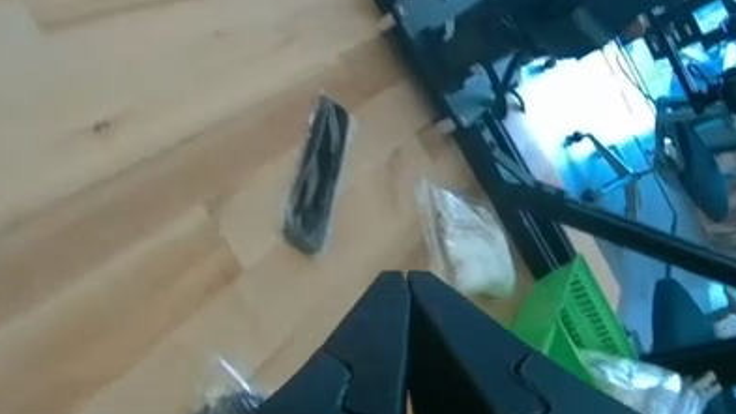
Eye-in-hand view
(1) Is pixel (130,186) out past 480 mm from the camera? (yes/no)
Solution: no
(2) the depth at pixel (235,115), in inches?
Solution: approximately 14.5 in
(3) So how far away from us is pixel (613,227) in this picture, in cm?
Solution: approximately 54.1 cm
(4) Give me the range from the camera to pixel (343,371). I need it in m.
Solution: approximately 0.068 m
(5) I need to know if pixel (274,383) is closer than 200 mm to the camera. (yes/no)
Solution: no
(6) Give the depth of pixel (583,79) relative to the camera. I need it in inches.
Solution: approximately 137.7 in
